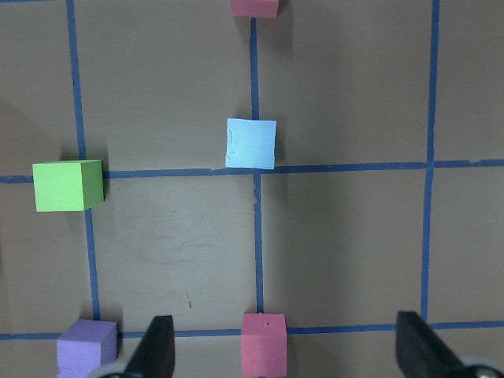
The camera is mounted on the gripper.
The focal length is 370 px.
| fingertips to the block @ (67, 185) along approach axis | 29.6 centimeters |
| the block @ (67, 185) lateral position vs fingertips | 24.6 centimeters to the left |
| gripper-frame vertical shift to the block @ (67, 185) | 3.0 centimeters up |
